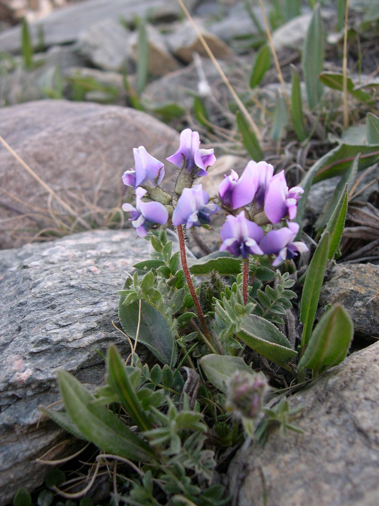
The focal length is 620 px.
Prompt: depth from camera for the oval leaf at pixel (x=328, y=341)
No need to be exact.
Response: The camera depth at the oval leaf at pixel (x=328, y=341) is 7 inches.

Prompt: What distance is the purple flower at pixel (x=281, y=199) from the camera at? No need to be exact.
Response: The purple flower at pixel (x=281, y=199) is at a depth of 7 inches.

